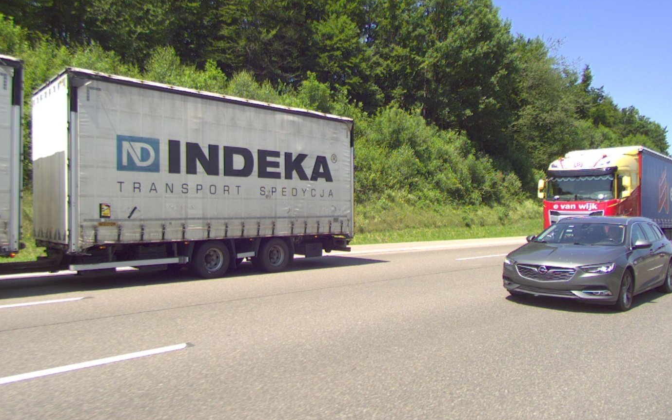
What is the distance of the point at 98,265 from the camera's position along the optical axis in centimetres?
878

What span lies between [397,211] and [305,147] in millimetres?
20320

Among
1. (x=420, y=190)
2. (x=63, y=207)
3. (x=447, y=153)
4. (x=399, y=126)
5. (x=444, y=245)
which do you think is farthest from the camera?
(x=447, y=153)

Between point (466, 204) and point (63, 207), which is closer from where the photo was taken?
point (63, 207)

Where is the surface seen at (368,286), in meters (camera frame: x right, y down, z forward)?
(0.65, 1.47, 9.83)

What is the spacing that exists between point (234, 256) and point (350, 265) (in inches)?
147

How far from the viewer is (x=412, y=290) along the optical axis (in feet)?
31.1

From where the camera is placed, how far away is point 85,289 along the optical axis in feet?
28.6

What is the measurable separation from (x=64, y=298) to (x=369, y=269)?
7.33 m

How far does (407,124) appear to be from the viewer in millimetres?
38877

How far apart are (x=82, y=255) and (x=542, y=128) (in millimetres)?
58579

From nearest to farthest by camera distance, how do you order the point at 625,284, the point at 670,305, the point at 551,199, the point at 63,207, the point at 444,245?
the point at 625,284, the point at 670,305, the point at 63,207, the point at 551,199, the point at 444,245

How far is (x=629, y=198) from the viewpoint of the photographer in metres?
18.2

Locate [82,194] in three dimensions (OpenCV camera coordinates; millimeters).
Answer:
(-4945, -292, 9030)

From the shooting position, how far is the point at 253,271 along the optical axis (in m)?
11.8

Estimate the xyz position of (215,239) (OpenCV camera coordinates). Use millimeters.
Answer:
(-2759, 658, 10871)

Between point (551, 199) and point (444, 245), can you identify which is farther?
point (444, 245)

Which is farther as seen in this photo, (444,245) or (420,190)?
(420,190)

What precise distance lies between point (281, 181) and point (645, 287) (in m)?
7.55

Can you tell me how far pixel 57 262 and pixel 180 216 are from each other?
255 cm

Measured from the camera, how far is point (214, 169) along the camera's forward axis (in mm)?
10598

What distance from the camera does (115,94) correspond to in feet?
29.6

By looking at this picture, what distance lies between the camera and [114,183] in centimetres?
900
